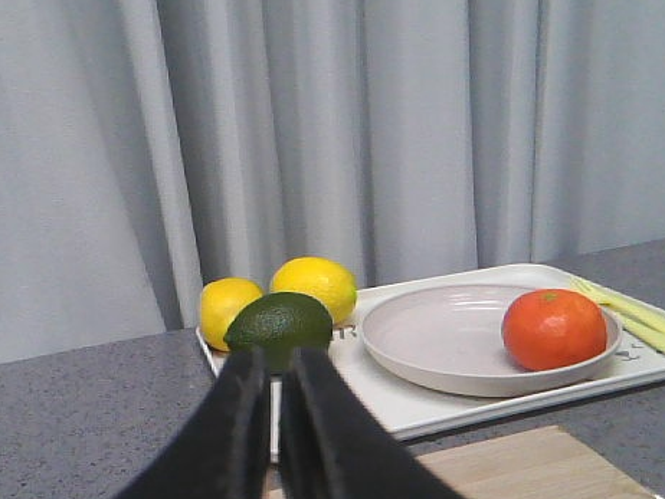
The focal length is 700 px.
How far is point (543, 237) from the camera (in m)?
0.815
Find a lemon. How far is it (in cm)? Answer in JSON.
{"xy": [314, 276], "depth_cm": 63.4}
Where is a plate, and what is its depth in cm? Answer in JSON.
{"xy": [435, 335], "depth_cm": 61.7}
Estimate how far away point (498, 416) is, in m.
0.472
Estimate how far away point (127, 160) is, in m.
0.675
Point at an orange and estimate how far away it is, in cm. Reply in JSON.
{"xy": [553, 328], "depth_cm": 49.8}
